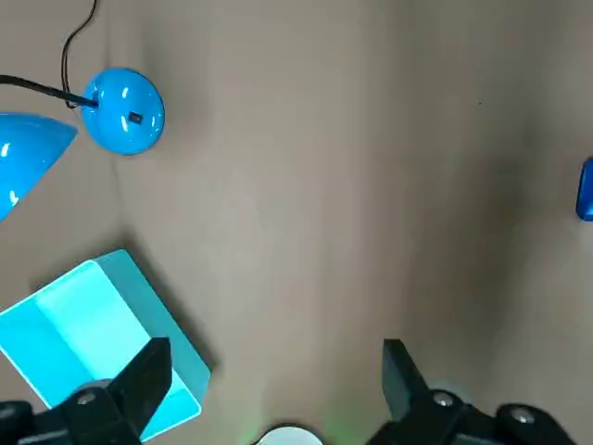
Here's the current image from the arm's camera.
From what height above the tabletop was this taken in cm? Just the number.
63.0
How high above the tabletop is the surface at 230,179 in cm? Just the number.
0.0
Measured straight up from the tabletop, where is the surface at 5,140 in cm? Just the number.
34.0
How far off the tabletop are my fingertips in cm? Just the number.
48.9
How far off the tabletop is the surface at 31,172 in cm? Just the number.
34.0
